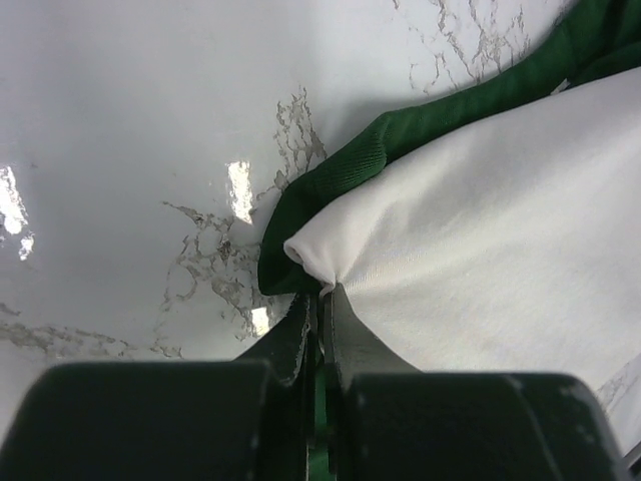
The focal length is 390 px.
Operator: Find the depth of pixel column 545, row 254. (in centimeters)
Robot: 19.6cm or so.
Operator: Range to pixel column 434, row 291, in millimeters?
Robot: Roughly 170mm from the viewpoint.
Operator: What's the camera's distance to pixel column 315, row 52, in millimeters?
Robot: Approximately 126mm.
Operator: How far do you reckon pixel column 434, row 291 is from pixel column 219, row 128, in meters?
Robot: Straight line: 0.110m.
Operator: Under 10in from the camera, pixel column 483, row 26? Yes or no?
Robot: yes
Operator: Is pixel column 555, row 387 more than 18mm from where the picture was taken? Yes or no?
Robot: yes
